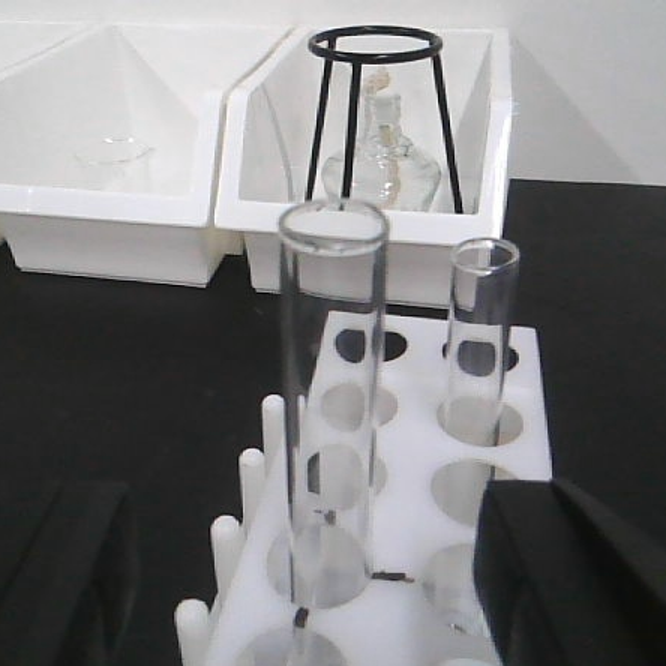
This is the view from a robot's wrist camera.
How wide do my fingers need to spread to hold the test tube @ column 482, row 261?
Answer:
1.4 cm
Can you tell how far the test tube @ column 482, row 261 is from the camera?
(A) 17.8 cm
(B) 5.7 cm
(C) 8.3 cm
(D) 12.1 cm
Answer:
A
